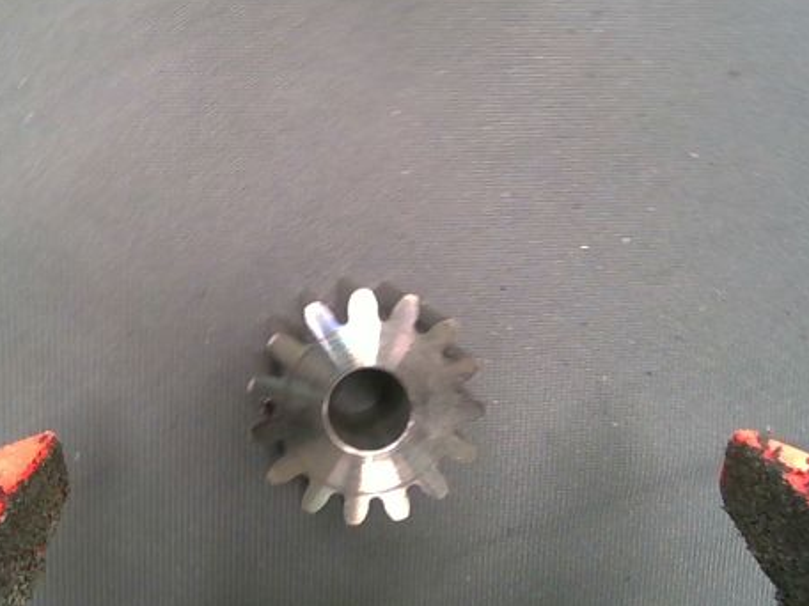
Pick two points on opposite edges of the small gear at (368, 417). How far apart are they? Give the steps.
True size ≈ 3.6 cm
Endpoints: (353, 291), (378, 499)
Apparent size = √((378 - 353)² + (499 - 291)²) = 209 px
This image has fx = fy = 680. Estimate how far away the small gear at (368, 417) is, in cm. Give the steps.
Depth = focal length × true size / apparent size = 680 × 3.6 / 209 = 11.7 cm
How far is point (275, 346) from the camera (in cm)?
11.4
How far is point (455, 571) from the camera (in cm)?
14.3
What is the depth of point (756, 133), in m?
0.139
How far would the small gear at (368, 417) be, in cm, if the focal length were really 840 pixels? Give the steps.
Depth = focal length × true size / apparent size = 840 × 3.6 / 209 = 14.5 cm
